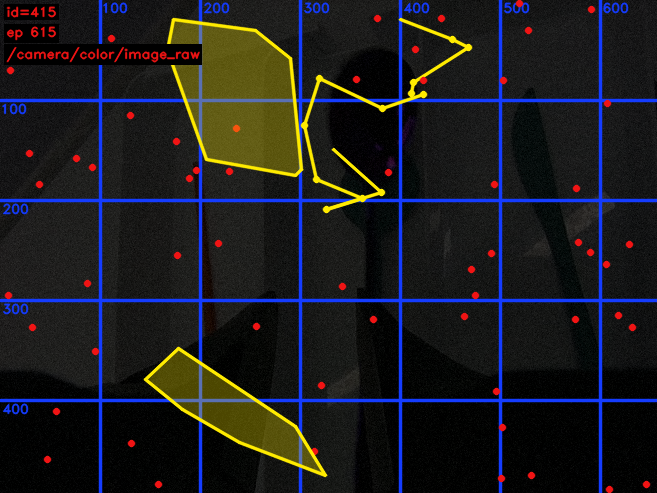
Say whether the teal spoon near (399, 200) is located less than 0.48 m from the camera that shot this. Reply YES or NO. YES
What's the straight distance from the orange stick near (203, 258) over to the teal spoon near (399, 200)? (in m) around 0.133 m
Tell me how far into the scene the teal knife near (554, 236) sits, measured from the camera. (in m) around 0.175 m
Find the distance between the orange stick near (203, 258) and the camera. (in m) around 0.260 m
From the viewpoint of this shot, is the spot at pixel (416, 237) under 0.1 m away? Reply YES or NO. NO
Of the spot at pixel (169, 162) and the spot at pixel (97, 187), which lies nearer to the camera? the spot at pixel (169, 162)
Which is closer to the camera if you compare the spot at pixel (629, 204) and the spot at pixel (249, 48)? the spot at pixel (629, 204)
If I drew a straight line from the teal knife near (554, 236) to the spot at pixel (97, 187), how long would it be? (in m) around 0.325 m
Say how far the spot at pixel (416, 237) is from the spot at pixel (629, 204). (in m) around 0.089 m
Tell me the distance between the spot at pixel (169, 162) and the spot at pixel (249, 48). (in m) around 0.100 m
